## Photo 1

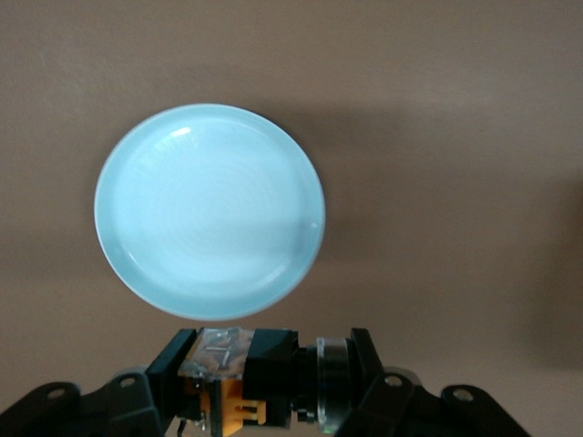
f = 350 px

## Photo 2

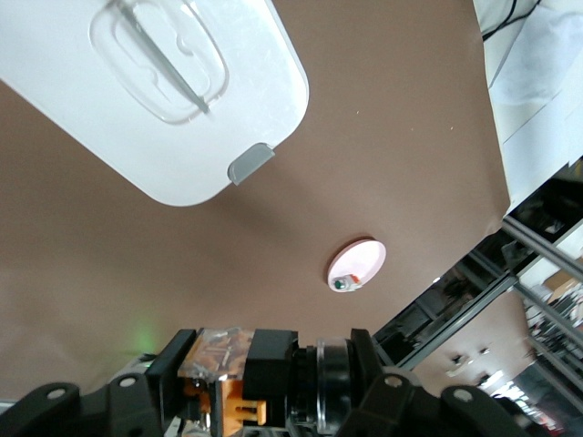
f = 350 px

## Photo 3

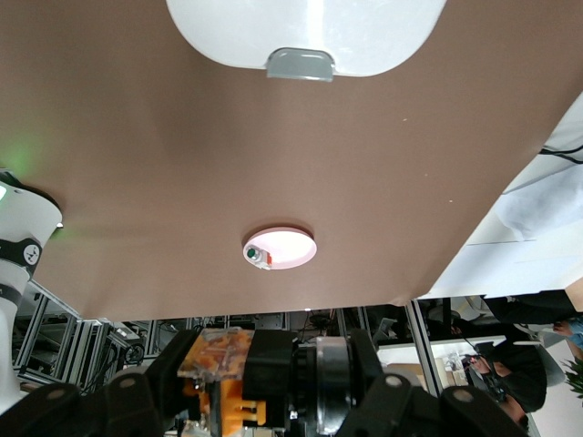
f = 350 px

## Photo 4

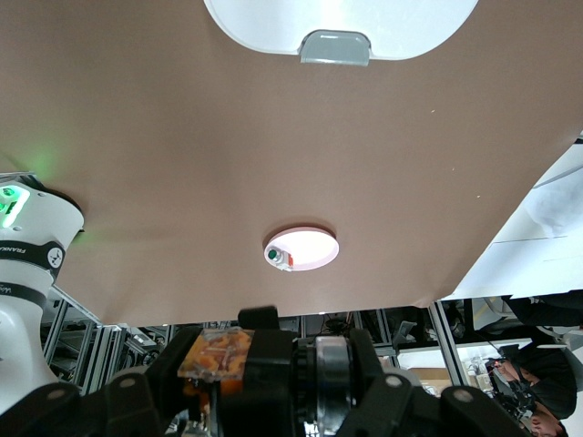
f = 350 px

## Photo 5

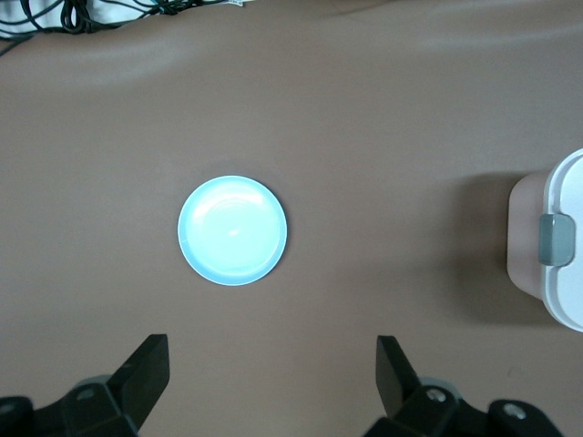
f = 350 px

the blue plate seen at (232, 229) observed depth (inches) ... 24
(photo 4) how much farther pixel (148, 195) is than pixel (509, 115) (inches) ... 4
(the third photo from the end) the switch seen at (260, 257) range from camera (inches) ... 35
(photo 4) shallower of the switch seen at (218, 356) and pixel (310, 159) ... switch seen at (218, 356)
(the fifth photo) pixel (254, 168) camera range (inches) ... 24
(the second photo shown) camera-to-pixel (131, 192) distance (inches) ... 22
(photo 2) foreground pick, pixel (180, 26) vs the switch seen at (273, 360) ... switch seen at (273, 360)
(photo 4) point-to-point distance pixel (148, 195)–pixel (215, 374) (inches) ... 24
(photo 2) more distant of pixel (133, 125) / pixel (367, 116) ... pixel (367, 116)
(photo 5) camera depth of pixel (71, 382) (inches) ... 25
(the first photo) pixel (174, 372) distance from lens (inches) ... 5
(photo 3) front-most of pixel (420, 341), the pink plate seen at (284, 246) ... pink plate seen at (284, 246)
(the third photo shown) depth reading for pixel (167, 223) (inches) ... 30
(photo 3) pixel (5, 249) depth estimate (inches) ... 23
